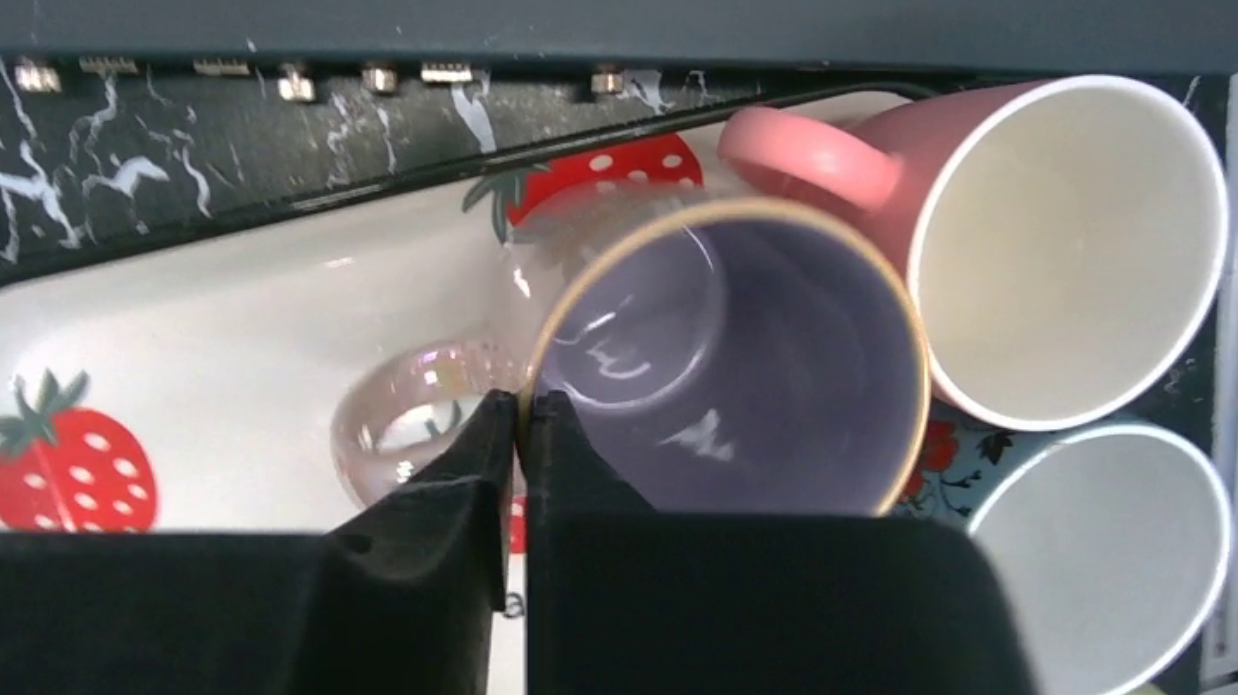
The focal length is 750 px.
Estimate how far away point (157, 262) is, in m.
0.23
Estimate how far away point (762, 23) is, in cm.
20.8
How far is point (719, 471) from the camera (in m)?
0.20
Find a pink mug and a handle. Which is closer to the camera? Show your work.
Pink mug: at (1031, 194), depth ≈ 20.5 cm
Handle: at (778, 145), depth ≈ 17.3 cm
Compare the depths: 17.3 < 20.5
Closer: handle
